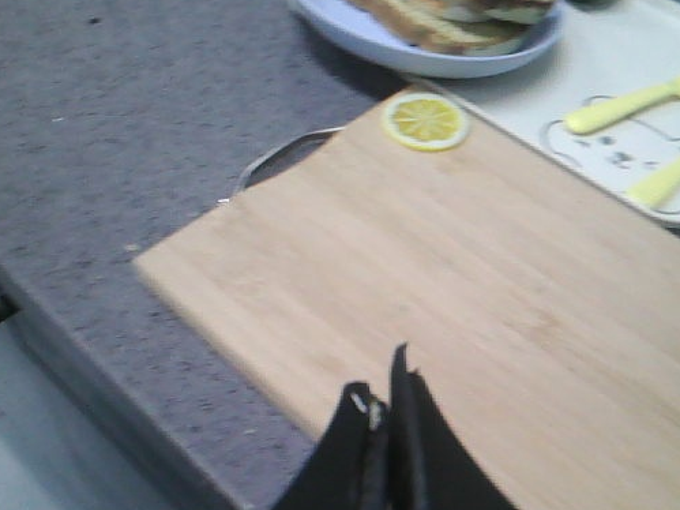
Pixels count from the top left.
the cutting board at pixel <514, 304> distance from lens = 36.0cm
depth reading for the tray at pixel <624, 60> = 55.0cm
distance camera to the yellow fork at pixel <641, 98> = 49.9cm
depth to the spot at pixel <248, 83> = 49.5cm
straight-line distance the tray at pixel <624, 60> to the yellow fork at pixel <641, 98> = 6.8cm
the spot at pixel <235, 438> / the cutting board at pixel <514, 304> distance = 16.0cm
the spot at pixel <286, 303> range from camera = 35.0cm
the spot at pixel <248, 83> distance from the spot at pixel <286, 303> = 21.2cm
